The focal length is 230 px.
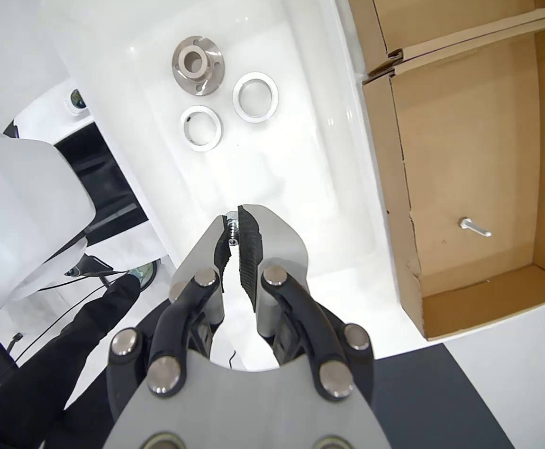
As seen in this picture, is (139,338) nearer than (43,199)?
Yes

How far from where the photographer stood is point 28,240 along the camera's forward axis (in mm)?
231

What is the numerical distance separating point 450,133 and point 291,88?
19.2 cm

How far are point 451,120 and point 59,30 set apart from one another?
0.45 m

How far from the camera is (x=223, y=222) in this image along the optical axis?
0.12 meters

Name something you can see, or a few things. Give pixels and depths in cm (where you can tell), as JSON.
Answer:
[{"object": "flange", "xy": [197, 65], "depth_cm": 21.8}, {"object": "small bolt", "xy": [232, 230]}]

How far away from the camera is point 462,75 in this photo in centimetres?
24.1

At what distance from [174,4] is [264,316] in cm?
30.1

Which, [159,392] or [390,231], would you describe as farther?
[390,231]

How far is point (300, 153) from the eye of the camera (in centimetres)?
27.0

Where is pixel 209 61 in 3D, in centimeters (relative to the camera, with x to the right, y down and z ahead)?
(-6.4, -16.2, 21.5)

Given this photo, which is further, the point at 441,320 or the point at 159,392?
the point at 441,320

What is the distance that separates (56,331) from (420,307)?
2.08 m

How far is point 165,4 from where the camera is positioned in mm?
208

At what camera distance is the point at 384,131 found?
22.3 centimetres

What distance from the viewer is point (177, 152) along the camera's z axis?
26.8 cm

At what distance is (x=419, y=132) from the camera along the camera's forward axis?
263 mm

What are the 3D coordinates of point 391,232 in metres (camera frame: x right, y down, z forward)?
(0.151, 0.011, 0.302)
